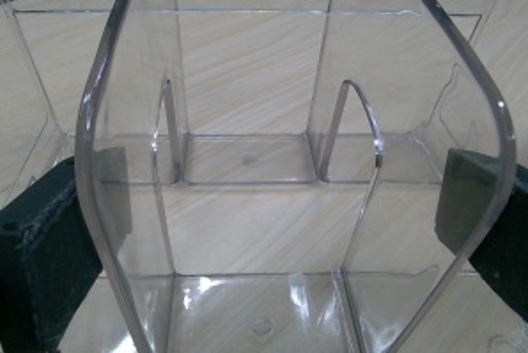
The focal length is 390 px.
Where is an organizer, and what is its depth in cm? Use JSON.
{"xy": [215, 156], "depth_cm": 24.0}
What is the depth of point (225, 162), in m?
0.237
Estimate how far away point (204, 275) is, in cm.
18.3
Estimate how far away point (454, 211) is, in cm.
8.7
